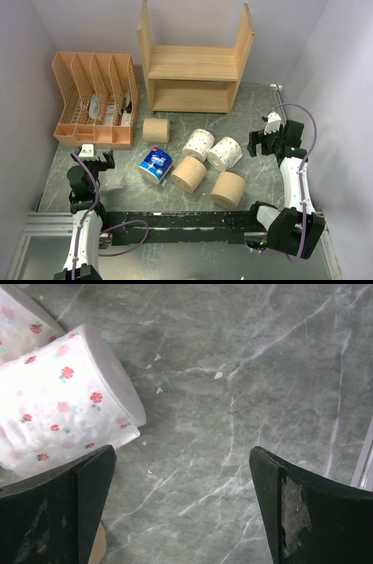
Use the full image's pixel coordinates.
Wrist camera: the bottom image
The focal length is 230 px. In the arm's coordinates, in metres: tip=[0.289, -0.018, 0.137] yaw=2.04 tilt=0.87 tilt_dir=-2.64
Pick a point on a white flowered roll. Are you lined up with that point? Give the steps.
White flowered roll: pixel (64, 407)
Going straight down, the gripper lands at: (192, 435)
Error right in the picture: about -0.100 m
Error up in the picture: about 0.029 m
Picture right, in the arm's axes = (cos(yaw), sin(yaw)) = (cos(2.04), sin(2.04)) = (-0.452, 0.892)
Picture up, in the arm's axes = (-sin(yaw), cos(yaw)) = (-0.892, -0.452)
Move = error right * picture right + error up * picture up = -0.100 * (-0.452, 0.892) + 0.029 * (-0.892, -0.452) = (0.019, -0.102) m
Goal = tip + move = (0.289, -0.018) + (0.019, -0.102) = (0.308, -0.120) m
Distance to move = sqrt(0.019^2 + (-0.102)^2) = 0.104 m
Lined up (within 0.02 m)? 0.104 >= 0.02, so no
